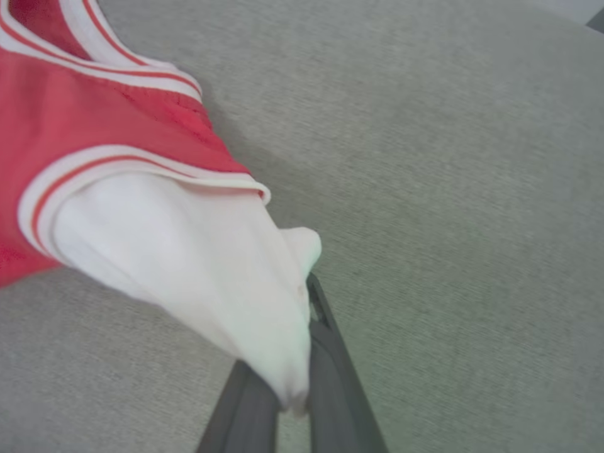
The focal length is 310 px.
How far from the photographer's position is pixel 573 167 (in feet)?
0.61

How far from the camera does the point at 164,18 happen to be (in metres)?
0.19

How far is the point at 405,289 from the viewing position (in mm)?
168

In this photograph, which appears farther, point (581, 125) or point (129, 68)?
point (581, 125)

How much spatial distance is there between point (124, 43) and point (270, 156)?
4.74 inches

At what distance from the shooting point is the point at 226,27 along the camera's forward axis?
19.1 centimetres

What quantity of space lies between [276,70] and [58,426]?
0.24 meters

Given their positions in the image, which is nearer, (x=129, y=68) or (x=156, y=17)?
(x=129, y=68)

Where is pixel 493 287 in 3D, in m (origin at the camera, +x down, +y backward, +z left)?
(0.033, -0.171, -0.103)

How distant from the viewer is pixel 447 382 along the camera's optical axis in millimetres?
163

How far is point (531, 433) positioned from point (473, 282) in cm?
8.4

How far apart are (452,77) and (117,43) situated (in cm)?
19.3

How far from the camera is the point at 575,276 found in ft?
0.57

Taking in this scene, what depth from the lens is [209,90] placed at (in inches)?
7.16

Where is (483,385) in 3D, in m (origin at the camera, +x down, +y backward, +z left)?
(0.084, -0.164, -0.095)

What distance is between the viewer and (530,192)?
18.0 cm

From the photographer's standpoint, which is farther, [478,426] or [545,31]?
[545,31]

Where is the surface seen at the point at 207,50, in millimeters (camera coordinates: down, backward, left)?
(-108, -187, 58)

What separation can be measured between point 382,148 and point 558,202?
4.18 inches

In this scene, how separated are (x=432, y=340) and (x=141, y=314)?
15.5 centimetres

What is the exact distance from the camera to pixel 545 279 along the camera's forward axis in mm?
174
